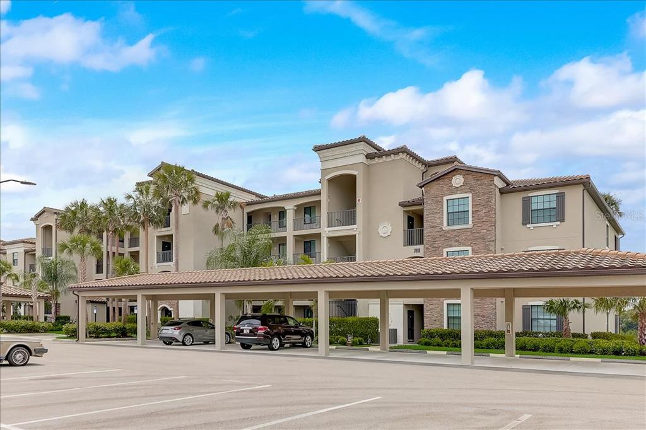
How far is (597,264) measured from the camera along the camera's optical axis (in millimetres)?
18031

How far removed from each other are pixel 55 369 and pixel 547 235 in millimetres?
24581

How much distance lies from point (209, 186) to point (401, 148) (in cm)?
1690

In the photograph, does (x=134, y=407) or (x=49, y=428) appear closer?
(x=49, y=428)

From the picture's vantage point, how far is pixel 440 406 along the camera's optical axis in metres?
11.5

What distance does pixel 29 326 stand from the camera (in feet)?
146

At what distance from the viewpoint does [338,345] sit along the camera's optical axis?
30469 millimetres

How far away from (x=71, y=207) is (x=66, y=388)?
40765 millimetres

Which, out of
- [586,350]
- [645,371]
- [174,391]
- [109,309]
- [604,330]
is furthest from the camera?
[109,309]

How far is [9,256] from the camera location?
63.4 m

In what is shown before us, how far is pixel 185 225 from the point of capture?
46906mm

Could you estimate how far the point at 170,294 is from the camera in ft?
96.7

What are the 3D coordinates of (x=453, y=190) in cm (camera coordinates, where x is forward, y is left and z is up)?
(3403, -718, 134)

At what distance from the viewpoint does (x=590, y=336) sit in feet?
99.8

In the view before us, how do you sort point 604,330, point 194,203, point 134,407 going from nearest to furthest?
point 134,407 → point 604,330 → point 194,203

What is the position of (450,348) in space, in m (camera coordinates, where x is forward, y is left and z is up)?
(28.38, -5.87, -6.13)

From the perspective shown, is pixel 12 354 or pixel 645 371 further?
pixel 645 371

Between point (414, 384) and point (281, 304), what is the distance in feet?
89.0

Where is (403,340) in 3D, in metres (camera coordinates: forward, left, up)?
(36.62, -4.77, -7.43)

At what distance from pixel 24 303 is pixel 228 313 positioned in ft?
89.7

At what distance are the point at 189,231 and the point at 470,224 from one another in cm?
2252

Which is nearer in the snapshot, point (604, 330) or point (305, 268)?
point (305, 268)

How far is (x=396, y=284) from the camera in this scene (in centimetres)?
2192
